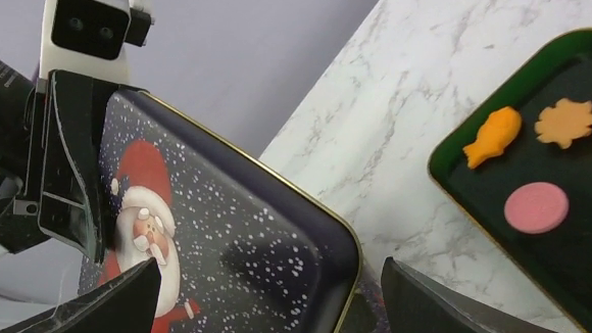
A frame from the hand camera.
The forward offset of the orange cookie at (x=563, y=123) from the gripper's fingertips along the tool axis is 19 cm.
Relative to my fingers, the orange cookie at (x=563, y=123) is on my right.
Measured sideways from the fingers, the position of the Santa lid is 6 cm to the left.
